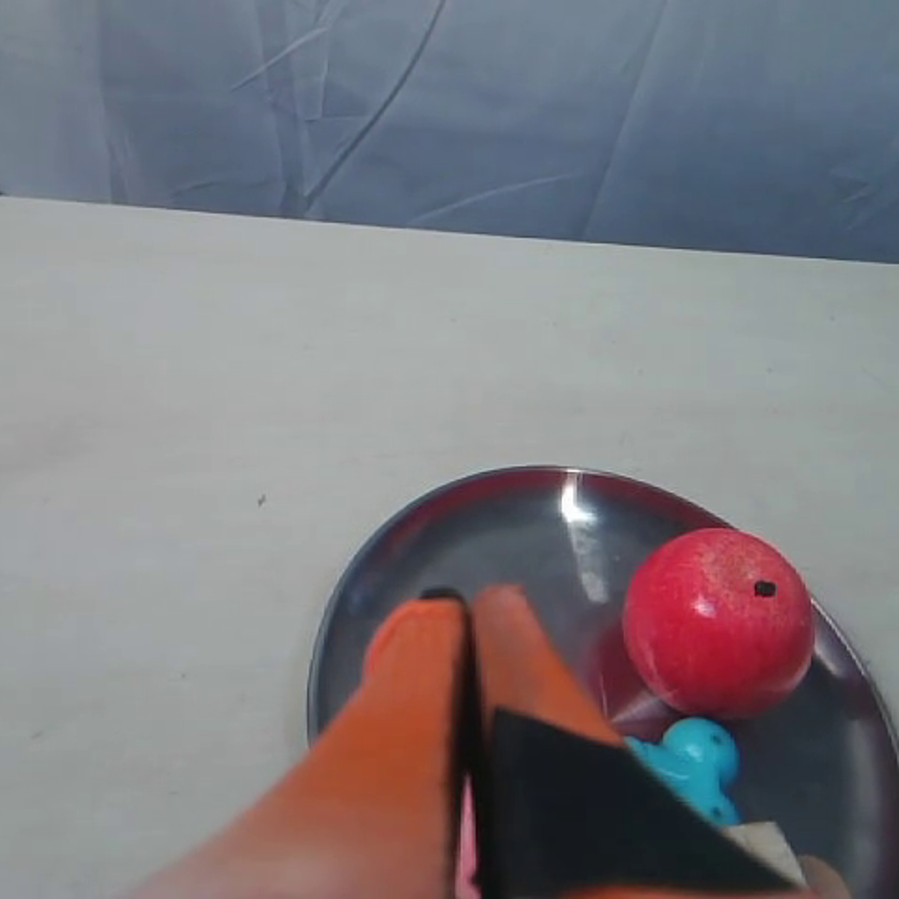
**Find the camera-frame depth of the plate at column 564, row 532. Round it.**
Looks like 46 centimeters.

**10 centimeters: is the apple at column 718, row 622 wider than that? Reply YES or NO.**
NO

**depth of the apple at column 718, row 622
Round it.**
37 centimeters or so.

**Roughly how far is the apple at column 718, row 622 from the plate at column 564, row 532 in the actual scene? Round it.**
Approximately 11 centimeters.

